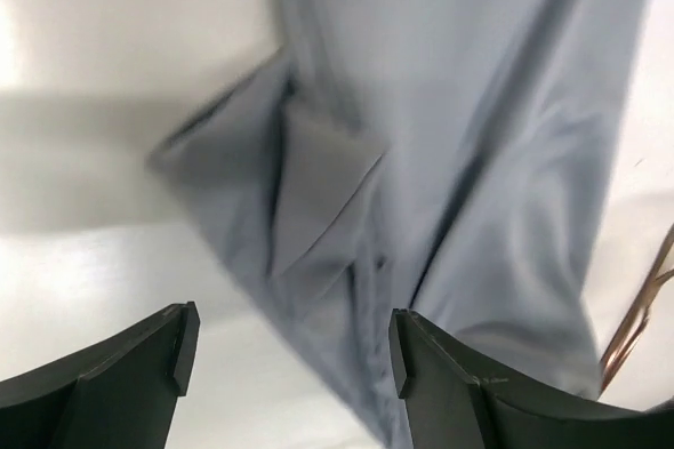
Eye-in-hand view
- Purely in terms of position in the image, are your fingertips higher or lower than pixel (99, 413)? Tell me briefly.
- In the image, the fingertips appear higher than pixel (99, 413).
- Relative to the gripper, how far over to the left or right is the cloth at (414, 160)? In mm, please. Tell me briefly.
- Roughly 54 mm to the right.
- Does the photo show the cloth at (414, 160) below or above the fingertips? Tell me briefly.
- In the photo, the cloth at (414, 160) is above the fingertips.
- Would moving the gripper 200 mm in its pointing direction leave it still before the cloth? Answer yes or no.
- No.
